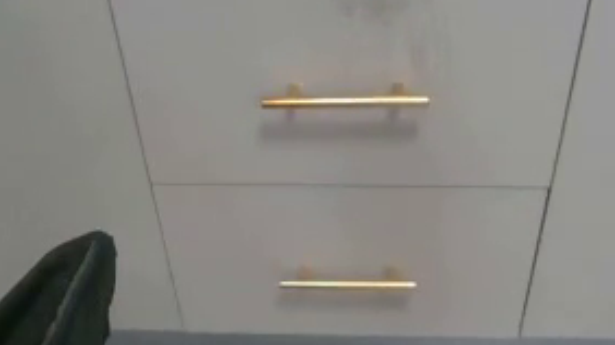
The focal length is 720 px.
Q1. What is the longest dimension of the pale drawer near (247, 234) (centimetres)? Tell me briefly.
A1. 41.4 cm end to end.

